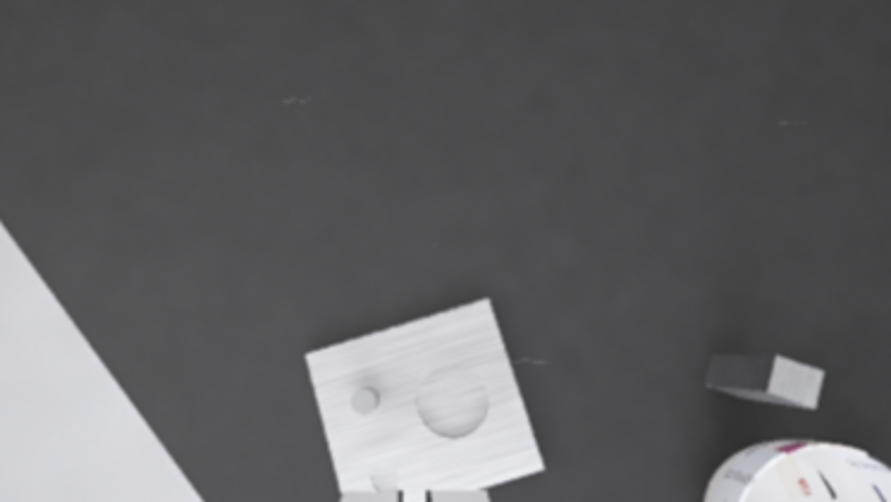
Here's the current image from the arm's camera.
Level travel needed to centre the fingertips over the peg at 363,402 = 4.2 centimetres
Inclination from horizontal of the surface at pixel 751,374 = 90°
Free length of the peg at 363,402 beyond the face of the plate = 2.4 centimetres
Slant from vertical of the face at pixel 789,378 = 90°
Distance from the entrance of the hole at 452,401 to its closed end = 0.9 centimetres
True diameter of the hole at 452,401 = 4.7 centimetres
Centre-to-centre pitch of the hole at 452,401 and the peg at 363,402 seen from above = 5.6 centimetres
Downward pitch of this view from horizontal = 80°
